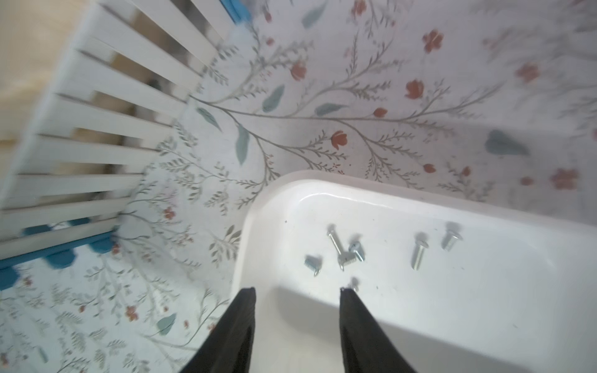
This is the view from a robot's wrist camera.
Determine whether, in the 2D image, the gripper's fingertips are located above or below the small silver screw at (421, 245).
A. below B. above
A
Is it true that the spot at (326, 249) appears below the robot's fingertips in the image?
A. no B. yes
A
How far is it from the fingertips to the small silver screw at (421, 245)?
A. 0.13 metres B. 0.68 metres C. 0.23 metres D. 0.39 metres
A
